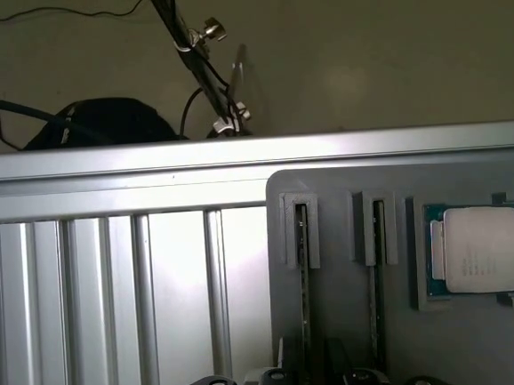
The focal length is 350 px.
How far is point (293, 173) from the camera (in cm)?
18.2
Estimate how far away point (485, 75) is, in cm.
106.9
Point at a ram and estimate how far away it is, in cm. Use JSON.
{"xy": [303, 267], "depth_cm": 16.5}
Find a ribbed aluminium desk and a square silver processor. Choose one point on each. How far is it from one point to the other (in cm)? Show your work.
Ribbed aluminium desk: pixel (133, 303), depth: about 18.8 cm
Square silver processor: pixel (480, 249), depth: about 17.0 cm
Gap across the image: about 18.0 cm
Depth gap = 18.8 - 17.0 = 1.8 cm
Distance = sqrt(gap across the image^2 + depth gap^2) = sqrt(18.0^2 + 1.8^2) = 18.1 cm
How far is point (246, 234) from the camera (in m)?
0.191
